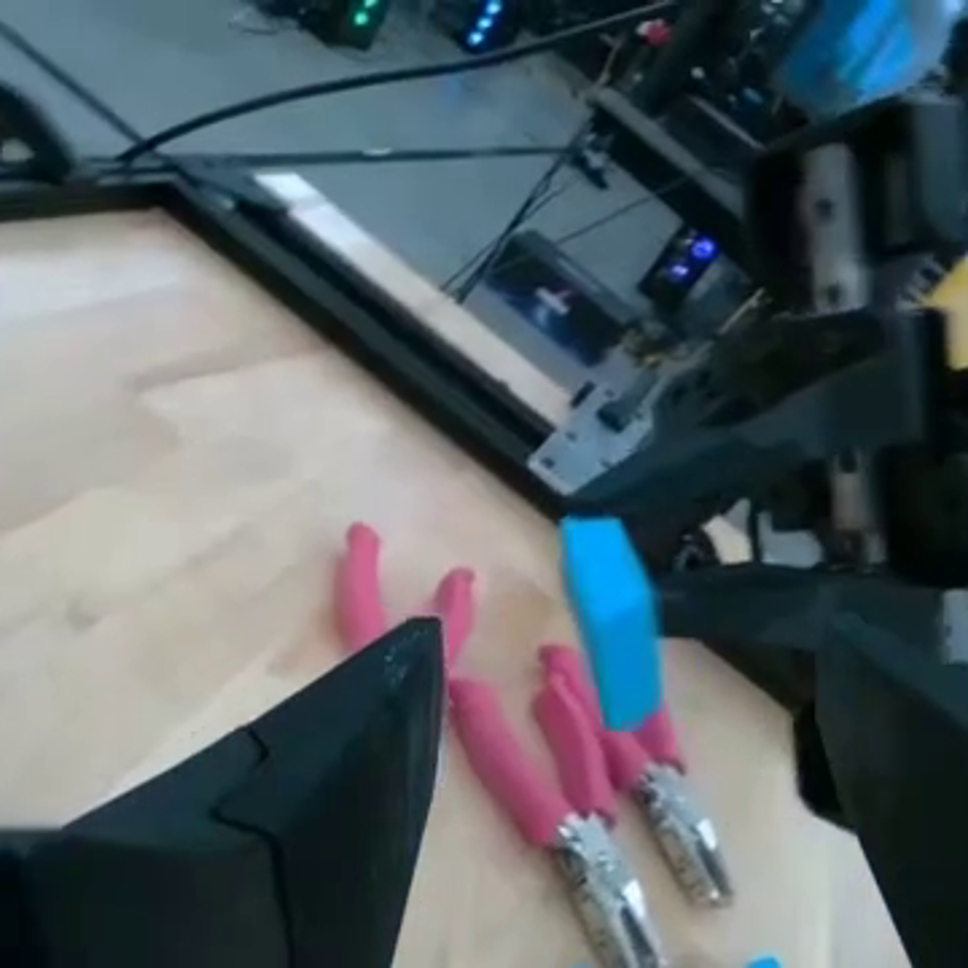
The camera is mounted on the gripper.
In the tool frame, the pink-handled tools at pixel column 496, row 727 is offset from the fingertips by 3 cm to the left, 16 cm down and 20 cm forward.
